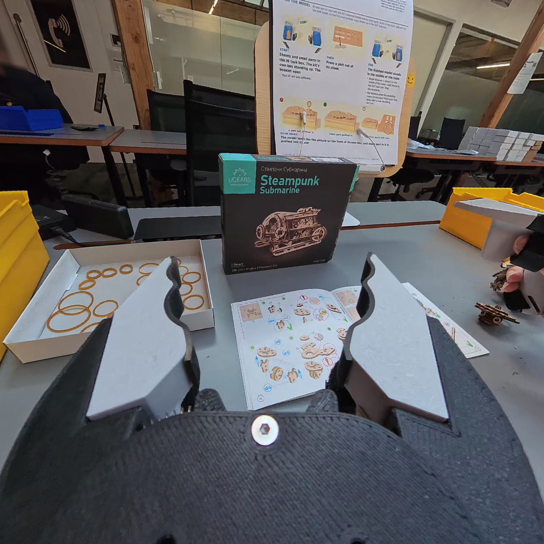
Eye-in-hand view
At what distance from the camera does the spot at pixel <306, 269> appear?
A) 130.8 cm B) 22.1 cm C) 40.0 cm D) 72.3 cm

C) 40.0 cm

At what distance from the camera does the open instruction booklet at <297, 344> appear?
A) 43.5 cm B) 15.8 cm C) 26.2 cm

C) 26.2 cm

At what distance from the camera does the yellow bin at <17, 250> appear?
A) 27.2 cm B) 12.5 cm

A) 27.2 cm

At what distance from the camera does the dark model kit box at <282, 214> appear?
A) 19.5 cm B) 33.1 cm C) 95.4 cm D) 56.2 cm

B) 33.1 cm

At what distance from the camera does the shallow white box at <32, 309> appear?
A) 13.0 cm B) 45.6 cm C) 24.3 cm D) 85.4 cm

C) 24.3 cm

